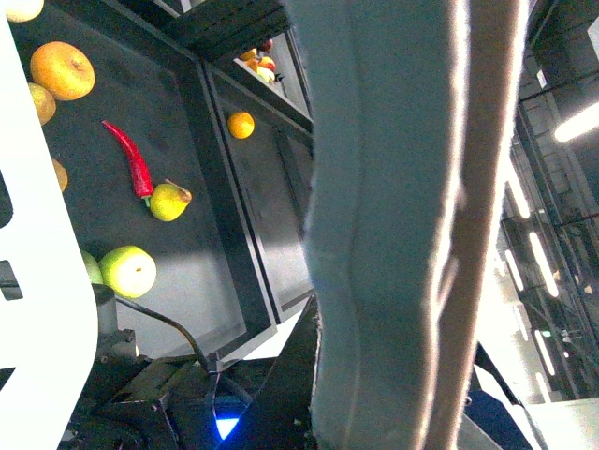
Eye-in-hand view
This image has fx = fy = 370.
**how far pixel [415, 249] from pixel [156, 144]
(A) 81.3 cm (B) 154.7 cm (C) 42.7 cm**
(A)

**How far does pixel [138, 217] lie from the point of view of this shot?
(A) 66.6 cm (B) 45.6 cm (C) 31.2 cm (D) 97.2 cm**
(A)

**Need depth of pixel [151, 241] from the camera.
(A) 33.0 cm (B) 67.6 cm**
(B)

**How far does the camera sit from pixel [146, 157]?
(A) 502.2 cm (B) 73.7 cm (C) 264.9 cm (D) 139.7 cm**
(B)

**Under 40 cm from the camera, pixel [258, 247]?
(A) No (B) Yes**
(A)

**Who is nearer to the camera, pixel [209, 98] or pixel [415, 249]?
(A) pixel [415, 249] (B) pixel [209, 98]**
(A)

**Find the distance between pixel [156, 144] and the camera.
(A) 163.7 cm (B) 77.6 cm (C) 53.5 cm (D) 112.7 cm**
(B)

